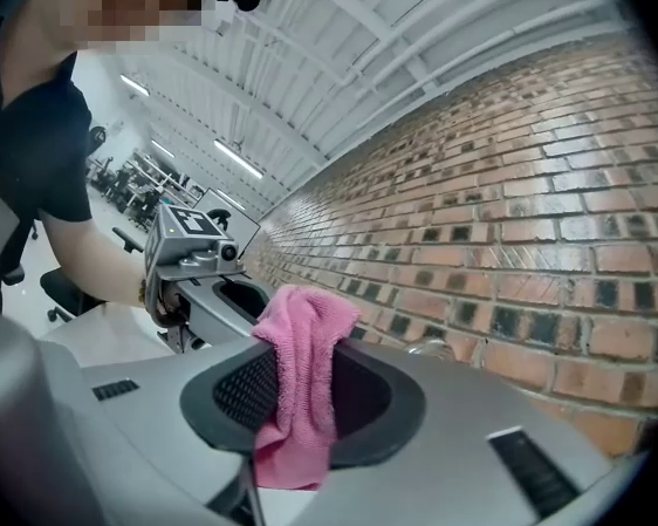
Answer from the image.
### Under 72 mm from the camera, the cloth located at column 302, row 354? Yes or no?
no

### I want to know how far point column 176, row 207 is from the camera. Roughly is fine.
152 mm

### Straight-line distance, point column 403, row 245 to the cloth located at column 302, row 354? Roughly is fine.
467 mm

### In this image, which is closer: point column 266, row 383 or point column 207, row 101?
point column 266, row 383

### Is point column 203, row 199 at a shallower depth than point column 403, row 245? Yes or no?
no

